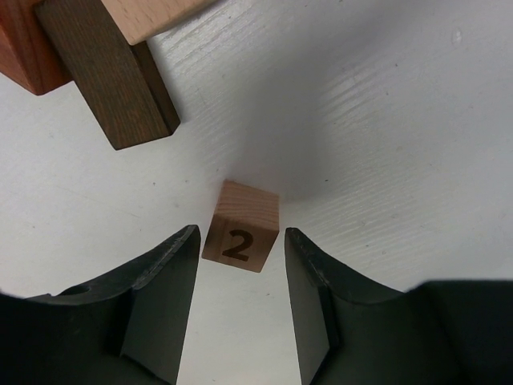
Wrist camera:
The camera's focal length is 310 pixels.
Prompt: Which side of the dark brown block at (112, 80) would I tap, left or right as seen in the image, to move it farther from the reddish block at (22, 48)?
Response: left

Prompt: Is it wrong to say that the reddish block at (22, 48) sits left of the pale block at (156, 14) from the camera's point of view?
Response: no

